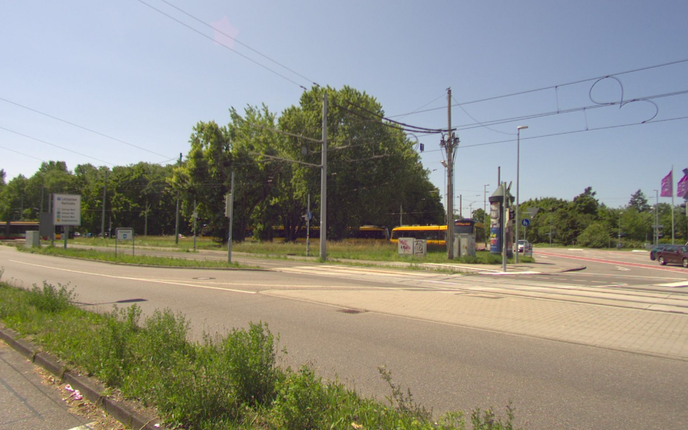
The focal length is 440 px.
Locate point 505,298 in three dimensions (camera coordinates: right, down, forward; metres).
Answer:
(4.52, 2.27, 12.69)

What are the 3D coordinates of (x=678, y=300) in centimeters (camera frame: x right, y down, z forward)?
(961, 240, 1337)

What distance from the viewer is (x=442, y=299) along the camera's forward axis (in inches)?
464

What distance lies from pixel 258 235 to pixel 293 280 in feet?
135

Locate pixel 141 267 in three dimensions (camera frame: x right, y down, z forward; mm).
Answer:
(-10392, 2619, 21723)

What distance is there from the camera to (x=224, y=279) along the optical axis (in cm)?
1584

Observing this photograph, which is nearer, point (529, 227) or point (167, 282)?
point (167, 282)

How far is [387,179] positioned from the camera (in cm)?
4770

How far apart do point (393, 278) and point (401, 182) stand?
31.6 metres

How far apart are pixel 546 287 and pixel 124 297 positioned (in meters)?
14.0

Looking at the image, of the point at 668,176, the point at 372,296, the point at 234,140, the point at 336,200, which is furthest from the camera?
the point at 668,176

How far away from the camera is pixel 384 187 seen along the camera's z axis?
47.7 m

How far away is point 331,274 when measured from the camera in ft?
64.7

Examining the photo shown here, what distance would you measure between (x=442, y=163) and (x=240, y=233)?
28138 millimetres

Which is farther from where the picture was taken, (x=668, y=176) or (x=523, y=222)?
(x=668, y=176)

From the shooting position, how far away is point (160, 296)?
418 inches

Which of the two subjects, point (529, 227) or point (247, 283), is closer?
point (247, 283)

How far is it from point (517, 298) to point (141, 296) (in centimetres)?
1032

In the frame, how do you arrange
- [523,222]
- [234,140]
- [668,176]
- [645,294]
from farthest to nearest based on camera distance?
1. [668,176]
2. [234,140]
3. [523,222]
4. [645,294]

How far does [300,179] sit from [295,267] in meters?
31.8

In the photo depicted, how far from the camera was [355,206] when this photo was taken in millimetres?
50447

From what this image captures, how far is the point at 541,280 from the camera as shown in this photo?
1922cm

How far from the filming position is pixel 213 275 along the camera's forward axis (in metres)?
17.6
